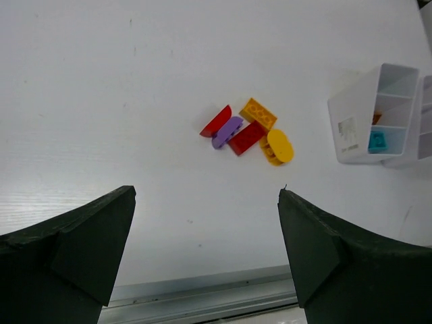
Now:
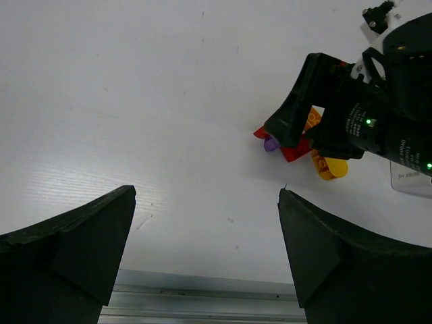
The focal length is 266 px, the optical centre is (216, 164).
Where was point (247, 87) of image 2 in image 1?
[187, 89]
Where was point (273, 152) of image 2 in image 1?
[221, 148]
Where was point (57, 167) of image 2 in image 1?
[4, 204]
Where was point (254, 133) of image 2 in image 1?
[201, 133]
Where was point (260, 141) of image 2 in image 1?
[207, 140]
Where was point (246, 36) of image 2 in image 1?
[179, 39]
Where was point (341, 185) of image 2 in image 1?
[290, 168]
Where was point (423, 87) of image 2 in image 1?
moved
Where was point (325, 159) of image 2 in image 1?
[271, 147]
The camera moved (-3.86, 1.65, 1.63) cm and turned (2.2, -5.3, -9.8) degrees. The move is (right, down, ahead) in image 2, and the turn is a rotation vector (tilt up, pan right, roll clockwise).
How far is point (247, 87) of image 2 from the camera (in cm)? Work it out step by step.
Match in image 1: (187, 89)
Lens distortion: small
With the camera's turn undone = (187, 89) rotated by (-2.2, 5.3, 9.8) degrees = (224, 98)
Disparity in x = 224 - 247 = -23 px
Pixels from centre = 224 - 216 = 8 px
Depth = (focal length × move right - pixels from centre × move ahead) / disparity = (266 × (-3.86) - 8 × 1.63) / (-23) = (-1026.76 - 13.04) / (-23) = -1039.8 / (-23) = 45.2 cm
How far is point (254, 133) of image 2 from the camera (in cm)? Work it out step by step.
Match in image 1: (201, 133)
Lens distortion: small
With the camera's turn undone = (201, 133) rotated by (-2.2, 5.3, 9.8) degrees = (230, 143)
Disparity in x = 230 - 254 = -24 px
Pixels from centre = 230 - 216 = 14 px
Depth = (focal length × move right - pixels from centre × move ahead) / disparity = (266 × (-3.86) - 14 × 1.63) / (-24) = (-1026.76 - 22.82) / (-24) = -1049.58 / (-24) = 43.7 cm
